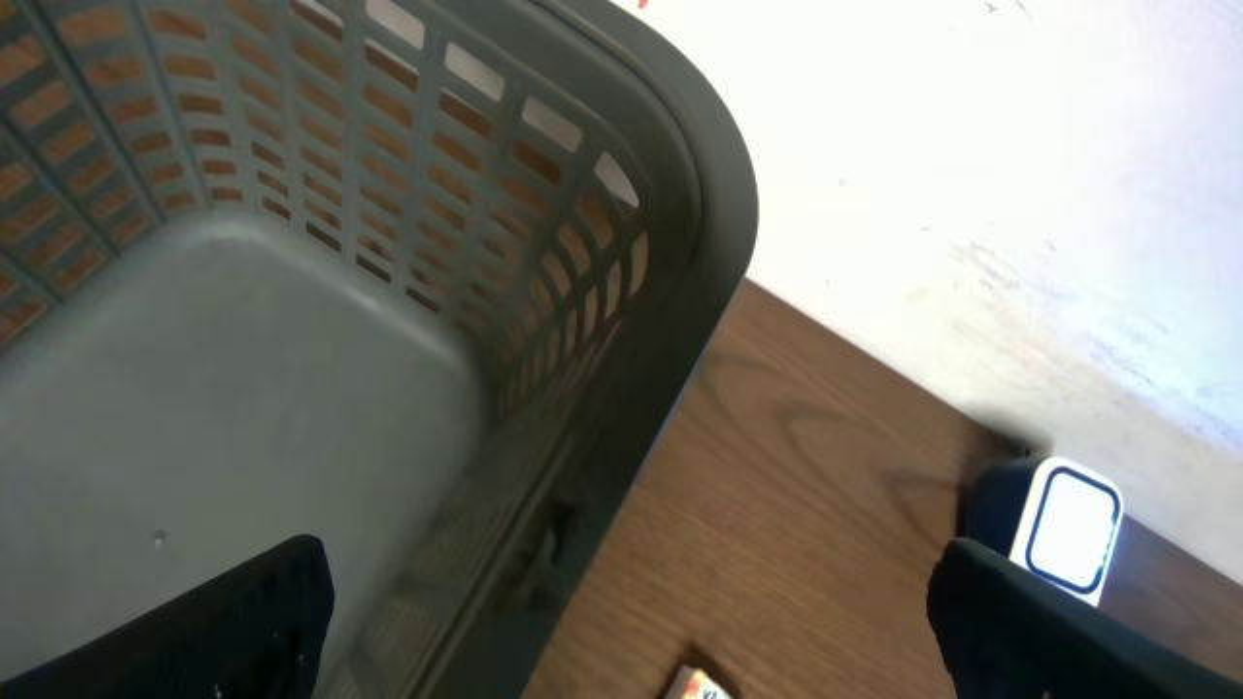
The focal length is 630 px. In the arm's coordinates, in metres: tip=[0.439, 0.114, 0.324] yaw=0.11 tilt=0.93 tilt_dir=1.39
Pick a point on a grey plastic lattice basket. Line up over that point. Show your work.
Grey plastic lattice basket: at (377, 226)
Going straight down, the gripper lands at: (532, 592)
Gap right in the picture ~ -0.062 m
Gap up in the picture ~ 0.203 m
Picture right, in the arm's axes = (cos(yaw), sin(yaw)) = (cos(0.11), sin(0.11)) = (0.994, 0.110)
Picture up, in the arm's axes = (-sin(yaw), cos(yaw)) = (-0.110, 0.994)
Move = gap right * picture right + gap up * picture up = -0.062 * (0.994, 0.110) + 0.203 * (-0.110, 0.994) = (-0.084, 0.195) m
New position = tip + move = (0.439, 0.114) + (-0.084, 0.195) = (0.355, 0.309) m
Distance to move = sqrt((-0.084)**2 + 0.195**2) = 0.212 m
Lined up already (within 0.02 m)? 0.212 >= 0.02, so no
